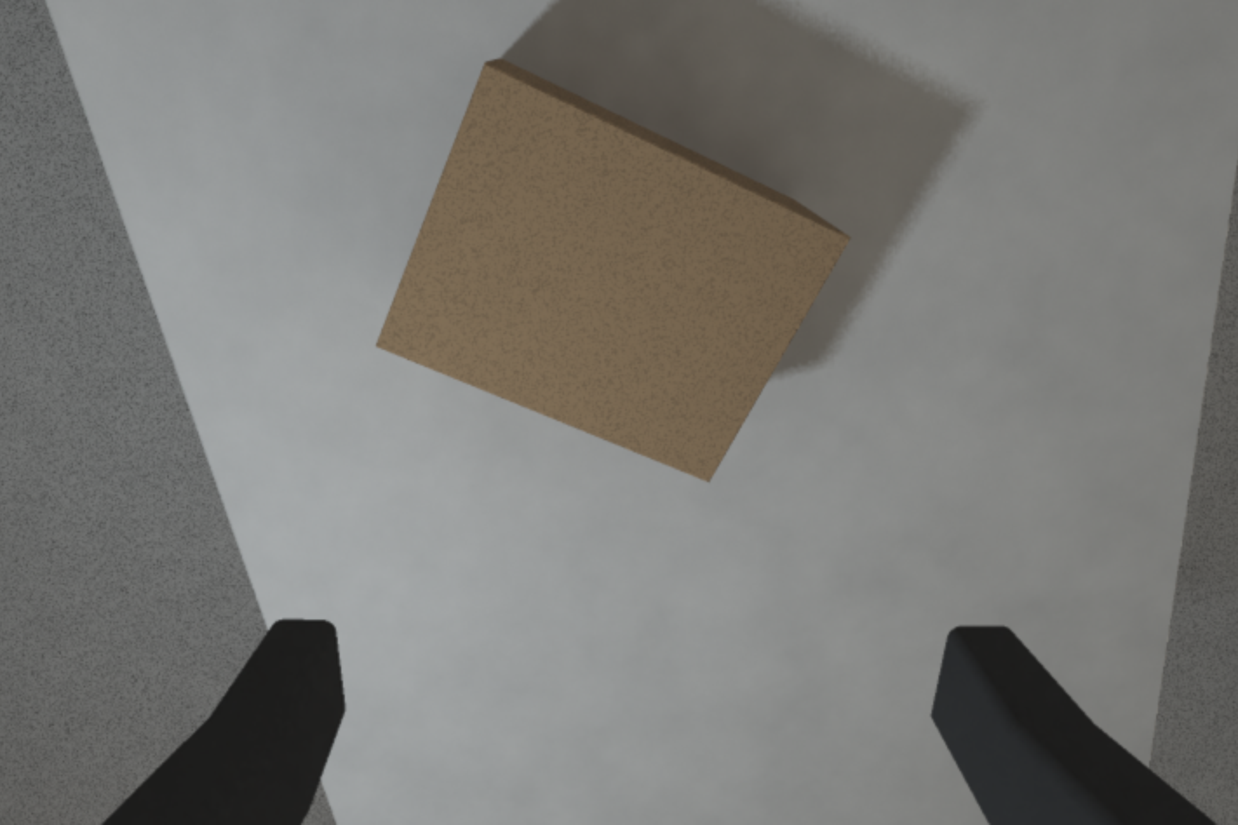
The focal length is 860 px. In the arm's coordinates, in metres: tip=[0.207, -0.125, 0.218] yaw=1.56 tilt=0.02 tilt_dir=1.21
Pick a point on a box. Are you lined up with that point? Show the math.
Box: at (605, 274)
Where the gripper would land: (588, 280)
Gap right in the picture ~ 0.007 m
Gap up in the picture ~ 0.003 m
Picture right, in the arm's axes = (cos(yaw), sin(yaw)) = (cos(1.56), sin(1.56)) = (0.011, 1.000)
Picture up, in the arm's axes = (-sin(yaw), cos(yaw)) = (-1.000, 0.011)
Move = gap right * picture right + gap up * picture up = 0.007 * (0.011, 1.000) + 0.003 * (-1.000, 0.011) = (-0.003, 0.007) m
New position = tip + move = (0.207, -0.125) + (-0.003, 0.007) = (0.204, -0.118) m
Distance to move = sqrt((-0.003)**2 + 0.007**2) = 0.008 m
Lined up (within 0.02 m)? 0.008 < 0.02, so yes
